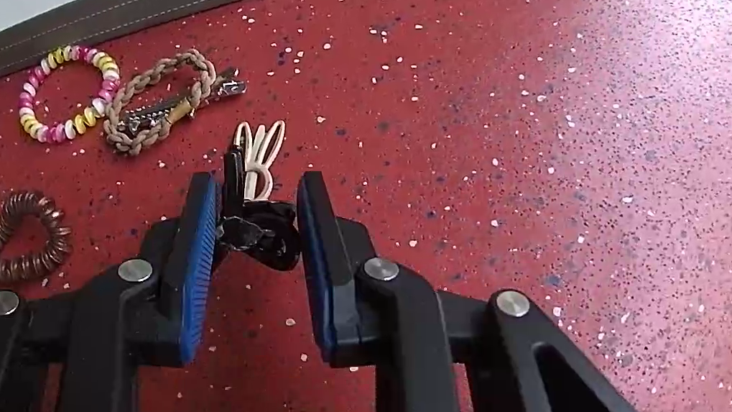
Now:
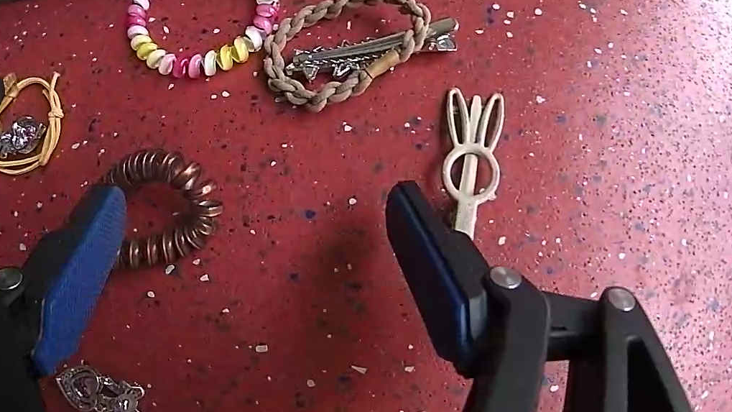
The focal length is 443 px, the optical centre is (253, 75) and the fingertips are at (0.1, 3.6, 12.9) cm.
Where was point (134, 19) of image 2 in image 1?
[23, 103]
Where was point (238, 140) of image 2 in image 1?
[88, 183]
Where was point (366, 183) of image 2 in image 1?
[173, 204]
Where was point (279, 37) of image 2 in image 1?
[115, 103]
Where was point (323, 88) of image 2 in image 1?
[138, 136]
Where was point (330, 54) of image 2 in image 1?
[147, 110]
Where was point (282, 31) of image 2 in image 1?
[118, 99]
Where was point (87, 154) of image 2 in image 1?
out of view
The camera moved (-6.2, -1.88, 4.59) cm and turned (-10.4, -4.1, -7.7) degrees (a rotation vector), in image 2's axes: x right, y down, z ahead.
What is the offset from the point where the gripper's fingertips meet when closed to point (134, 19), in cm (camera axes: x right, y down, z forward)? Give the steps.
Match in image 1: (23, 103)
Lens distortion: too large to triangulate
Depth by eye ≈ 19.4 cm
Right of the camera ≈ -5.4 cm
Down from the camera ≈ -2.5 cm
Offset = (right, down, depth) - fingertips = (-5.4, -2.5, 19.4) - (0.1, 3.6, 12.9) = (-5.5, -6.1, 6.5) cm
If I closed now, would that point be between the fingertips? no
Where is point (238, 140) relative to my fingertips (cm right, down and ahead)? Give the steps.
Match in image 1: (88, 183)
Lens distortion: too large to triangulate
Depth by eye ≈ 15.9 cm
Right of the camera = (x - centre x) * depth / focal length = (238 - 253) * 15.9 / 443 = -0.5 cm
Down from the camera = (y - centre y) * depth / focal length = (140 - 75) * 15.9 / 443 = 2.3 cm
Offset = (right, down, depth) - fingertips = (-0.5, 2.3, 15.9) - (0.1, 3.6, 12.9) = (-0.6, -1.3, 3.0) cm
If I closed now, would that point be between the fingertips? no
